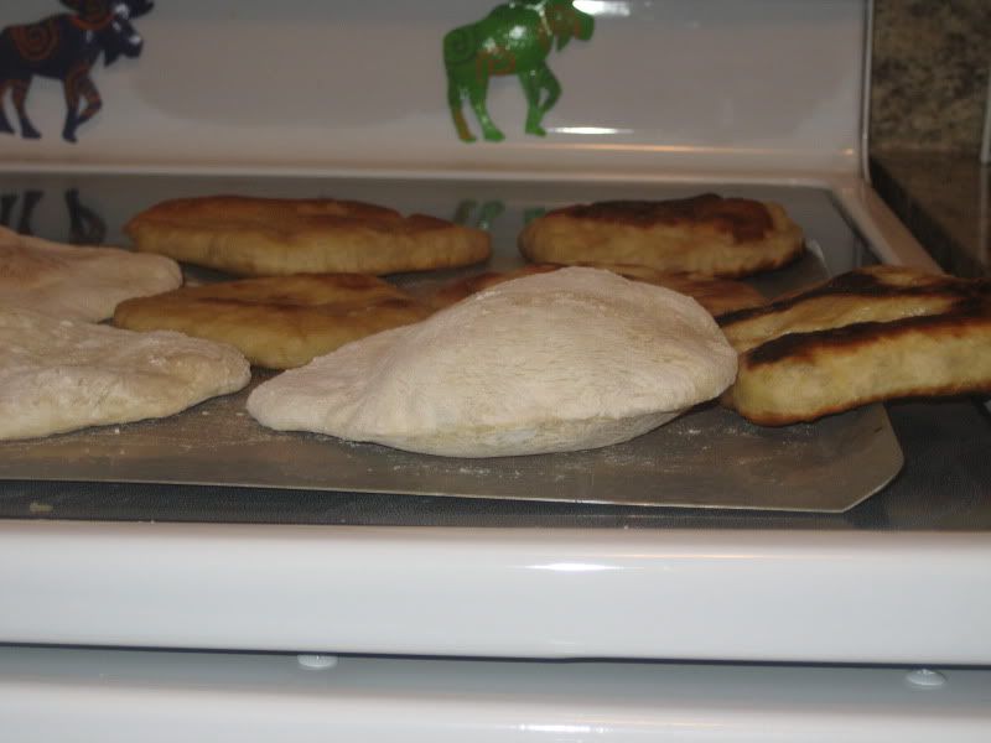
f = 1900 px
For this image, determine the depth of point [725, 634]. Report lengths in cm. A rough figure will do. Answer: It's about 62 centimetres away.
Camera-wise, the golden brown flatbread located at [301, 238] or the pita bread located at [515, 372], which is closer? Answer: The pita bread is closest.
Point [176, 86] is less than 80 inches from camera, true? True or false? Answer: True.
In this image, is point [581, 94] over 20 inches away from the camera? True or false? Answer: True.
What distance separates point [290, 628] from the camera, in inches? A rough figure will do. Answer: Point [290, 628] sits about 25 inches away.
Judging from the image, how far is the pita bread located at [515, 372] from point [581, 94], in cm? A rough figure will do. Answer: Roughly 46 centimetres in a straight line.
